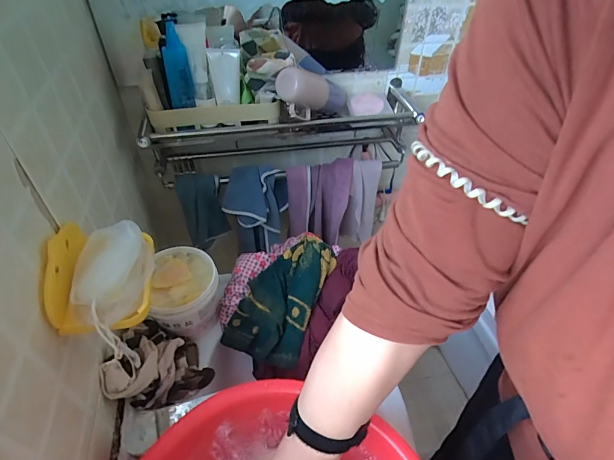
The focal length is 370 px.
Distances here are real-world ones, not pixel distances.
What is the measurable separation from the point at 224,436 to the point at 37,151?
398 millimetres

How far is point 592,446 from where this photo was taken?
0.227 metres

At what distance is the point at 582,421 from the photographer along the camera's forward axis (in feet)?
0.753

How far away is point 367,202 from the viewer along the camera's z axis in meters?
0.889

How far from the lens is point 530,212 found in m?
0.224

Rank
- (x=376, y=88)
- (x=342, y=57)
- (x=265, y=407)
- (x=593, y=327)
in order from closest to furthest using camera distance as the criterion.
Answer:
(x=593, y=327), (x=265, y=407), (x=376, y=88), (x=342, y=57)

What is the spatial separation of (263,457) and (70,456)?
0.207 meters

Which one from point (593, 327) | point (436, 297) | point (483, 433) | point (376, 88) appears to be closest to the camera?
point (593, 327)

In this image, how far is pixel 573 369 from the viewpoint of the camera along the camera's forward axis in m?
0.224

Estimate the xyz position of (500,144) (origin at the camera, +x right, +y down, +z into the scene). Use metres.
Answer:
(0.111, -0.049, 0.211)

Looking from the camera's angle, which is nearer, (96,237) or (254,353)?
(96,237)

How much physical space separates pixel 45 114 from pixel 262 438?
0.472m

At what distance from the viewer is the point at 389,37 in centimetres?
202.2

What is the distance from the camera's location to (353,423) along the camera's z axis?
34.1cm

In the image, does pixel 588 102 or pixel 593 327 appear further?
pixel 593 327

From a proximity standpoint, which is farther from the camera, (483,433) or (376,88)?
(376,88)

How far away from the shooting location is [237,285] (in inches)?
25.27

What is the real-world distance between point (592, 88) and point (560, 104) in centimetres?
1.4

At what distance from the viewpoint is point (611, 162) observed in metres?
0.184

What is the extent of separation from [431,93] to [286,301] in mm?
594

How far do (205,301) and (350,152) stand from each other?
1.835 feet

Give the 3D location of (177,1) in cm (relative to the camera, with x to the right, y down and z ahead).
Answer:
(-22.9, -40.5, 64.9)

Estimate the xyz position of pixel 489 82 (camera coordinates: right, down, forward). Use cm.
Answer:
(10.1, -8.2, 20.4)
